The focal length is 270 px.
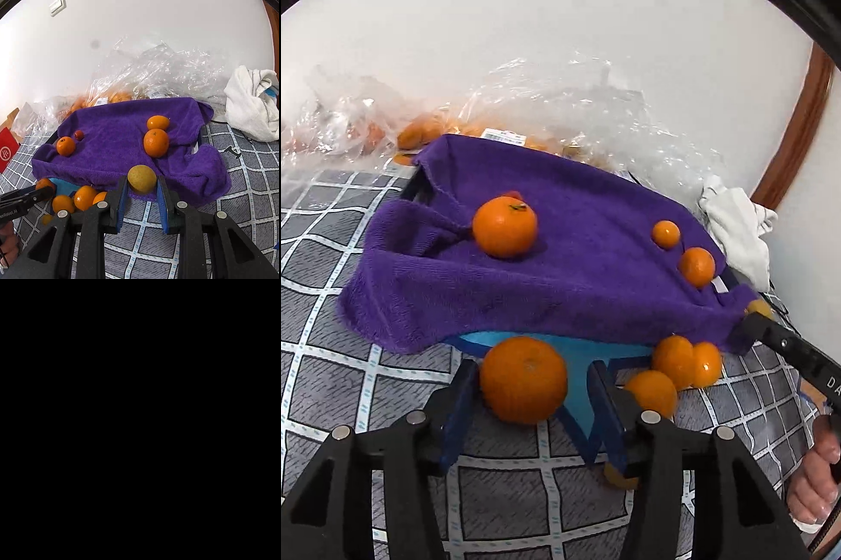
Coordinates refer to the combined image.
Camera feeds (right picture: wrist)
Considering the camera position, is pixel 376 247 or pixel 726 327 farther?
pixel 726 327

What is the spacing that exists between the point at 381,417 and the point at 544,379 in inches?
2.86

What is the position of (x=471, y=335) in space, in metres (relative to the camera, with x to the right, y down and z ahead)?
(-0.046, 0.029, 0.129)

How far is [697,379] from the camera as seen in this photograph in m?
0.152

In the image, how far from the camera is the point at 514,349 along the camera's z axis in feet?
0.344

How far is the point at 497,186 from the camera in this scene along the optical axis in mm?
246

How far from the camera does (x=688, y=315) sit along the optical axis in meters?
0.164

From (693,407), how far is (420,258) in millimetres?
188

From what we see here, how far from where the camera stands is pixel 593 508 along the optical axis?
0.284 ft

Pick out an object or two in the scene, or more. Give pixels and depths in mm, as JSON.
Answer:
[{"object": "orange", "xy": [523, 378], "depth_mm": 96}, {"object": "purple towel", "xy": [537, 267], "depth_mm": 180}]

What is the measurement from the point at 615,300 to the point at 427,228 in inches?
4.71

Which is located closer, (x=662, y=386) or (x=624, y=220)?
(x=662, y=386)

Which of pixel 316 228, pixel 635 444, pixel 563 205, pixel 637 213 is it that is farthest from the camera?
pixel 637 213

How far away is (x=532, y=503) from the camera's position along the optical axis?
80 mm

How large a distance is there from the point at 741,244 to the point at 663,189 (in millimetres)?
161

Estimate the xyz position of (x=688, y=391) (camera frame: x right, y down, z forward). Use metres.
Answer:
(0.093, 0.077, 0.160)

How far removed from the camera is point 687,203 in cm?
43.5

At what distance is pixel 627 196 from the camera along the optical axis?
1.033 feet
